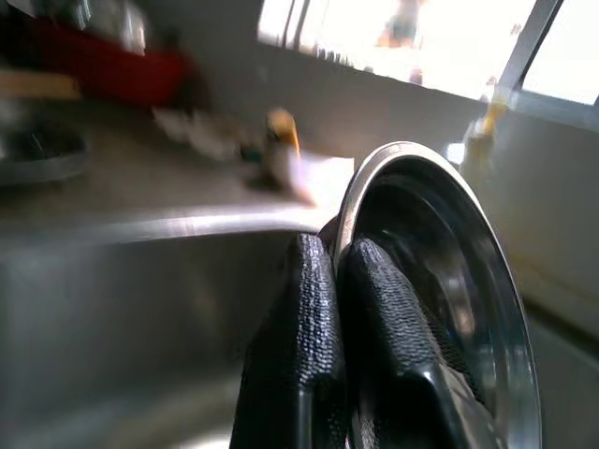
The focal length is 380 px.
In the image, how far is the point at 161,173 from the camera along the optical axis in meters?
0.411

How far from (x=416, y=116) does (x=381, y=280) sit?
0.449 meters

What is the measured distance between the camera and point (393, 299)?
0.071 meters

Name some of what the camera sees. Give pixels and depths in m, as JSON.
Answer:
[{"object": "bowl", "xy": [441, 300], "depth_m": 0.187}]

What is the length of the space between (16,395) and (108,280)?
0.314 feet

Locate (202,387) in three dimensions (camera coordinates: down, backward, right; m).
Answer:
(0.174, -0.394, -0.102)

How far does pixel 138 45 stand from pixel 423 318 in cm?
73.4

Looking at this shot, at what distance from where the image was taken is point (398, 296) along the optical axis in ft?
0.234

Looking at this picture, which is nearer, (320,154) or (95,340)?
(95,340)

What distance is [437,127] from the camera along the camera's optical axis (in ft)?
1.512

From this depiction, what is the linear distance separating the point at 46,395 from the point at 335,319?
12.35 inches

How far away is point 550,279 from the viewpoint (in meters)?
0.383

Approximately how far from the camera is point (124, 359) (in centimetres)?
32.8

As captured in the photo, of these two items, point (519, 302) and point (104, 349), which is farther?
point (104, 349)

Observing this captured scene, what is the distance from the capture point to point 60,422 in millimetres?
298

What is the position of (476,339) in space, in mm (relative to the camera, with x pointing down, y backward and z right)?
(57, -183, 85)

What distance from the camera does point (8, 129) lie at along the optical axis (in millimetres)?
282

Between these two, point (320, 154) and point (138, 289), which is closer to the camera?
point (138, 289)
